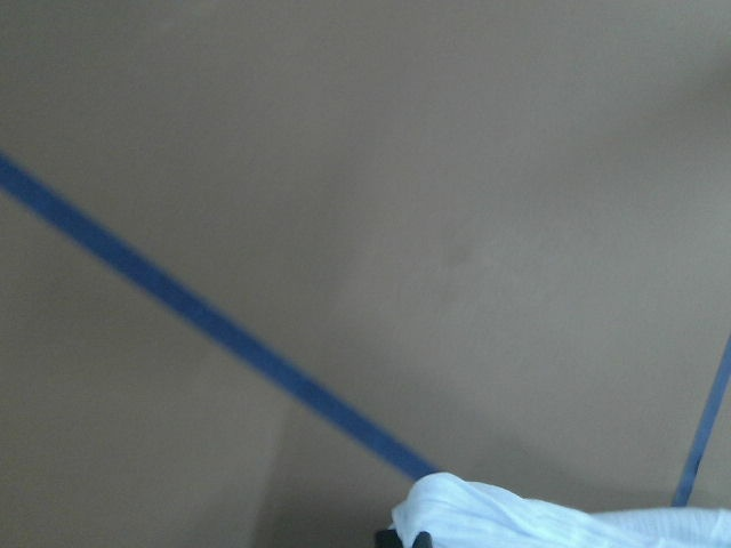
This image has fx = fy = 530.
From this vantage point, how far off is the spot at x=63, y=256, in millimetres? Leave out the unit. 189
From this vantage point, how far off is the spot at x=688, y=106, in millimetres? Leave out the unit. 321
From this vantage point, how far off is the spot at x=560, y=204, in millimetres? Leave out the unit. 275
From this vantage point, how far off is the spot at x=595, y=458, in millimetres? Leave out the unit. 259
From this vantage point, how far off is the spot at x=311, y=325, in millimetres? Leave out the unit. 218
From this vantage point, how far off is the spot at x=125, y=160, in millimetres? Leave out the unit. 201
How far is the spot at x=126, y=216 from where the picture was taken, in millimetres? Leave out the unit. 199
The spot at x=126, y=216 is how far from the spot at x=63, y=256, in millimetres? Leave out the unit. 26
